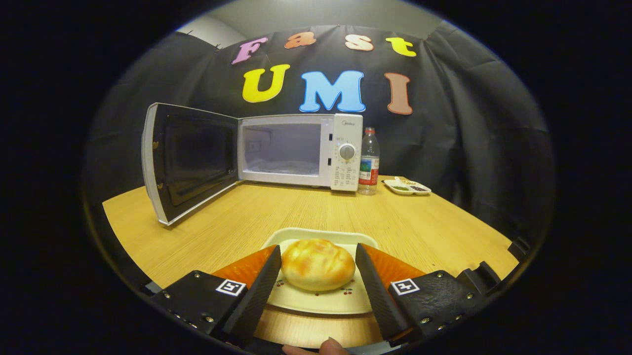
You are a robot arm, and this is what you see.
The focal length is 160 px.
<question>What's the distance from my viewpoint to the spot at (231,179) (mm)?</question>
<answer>It's 484 mm away.</answer>
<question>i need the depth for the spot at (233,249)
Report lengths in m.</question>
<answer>0.192 m, roughly.</answer>
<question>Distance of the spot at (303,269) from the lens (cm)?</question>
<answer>Somewhere near 12.4 cm.</answer>
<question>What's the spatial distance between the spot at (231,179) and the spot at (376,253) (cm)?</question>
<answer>Roughly 50.7 cm in a straight line.</answer>
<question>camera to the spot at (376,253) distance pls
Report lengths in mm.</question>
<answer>I'd say 126 mm.</answer>
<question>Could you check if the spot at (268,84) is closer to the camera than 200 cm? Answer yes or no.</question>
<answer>Yes.</answer>
